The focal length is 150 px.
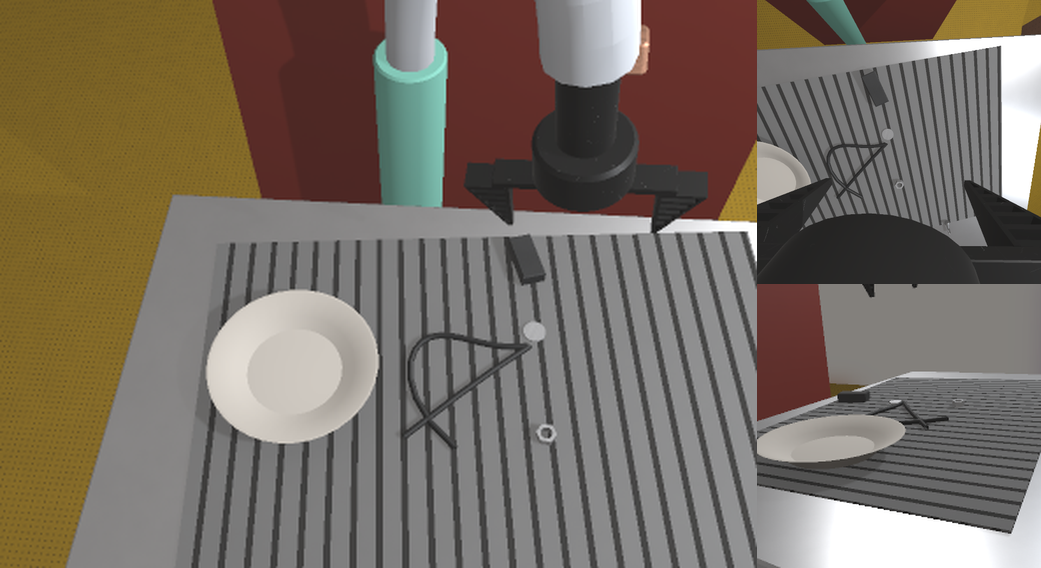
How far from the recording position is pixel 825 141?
0.293 m

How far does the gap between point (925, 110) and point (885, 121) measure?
7.8 cm

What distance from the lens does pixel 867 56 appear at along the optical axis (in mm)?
257

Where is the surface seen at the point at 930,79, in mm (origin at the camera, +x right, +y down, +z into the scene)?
(58, -112, 264)

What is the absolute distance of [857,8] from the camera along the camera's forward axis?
2.225 ft

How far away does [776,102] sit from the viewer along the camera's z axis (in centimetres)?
27.3

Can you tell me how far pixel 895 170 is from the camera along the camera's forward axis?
0.312 metres

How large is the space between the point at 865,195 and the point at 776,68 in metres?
0.268

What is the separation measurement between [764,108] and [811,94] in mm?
80

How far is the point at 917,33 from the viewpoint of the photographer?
96.1 cm

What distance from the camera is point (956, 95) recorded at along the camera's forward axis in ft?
0.892

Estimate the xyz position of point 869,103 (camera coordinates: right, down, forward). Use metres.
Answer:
(-0.051, -0.068, 0.275)

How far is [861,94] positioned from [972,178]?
0.955ft

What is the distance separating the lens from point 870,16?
0.748 m

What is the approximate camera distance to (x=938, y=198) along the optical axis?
33.4 centimetres

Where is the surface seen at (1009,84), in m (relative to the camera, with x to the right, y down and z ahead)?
(0.217, -0.111, 0.269)
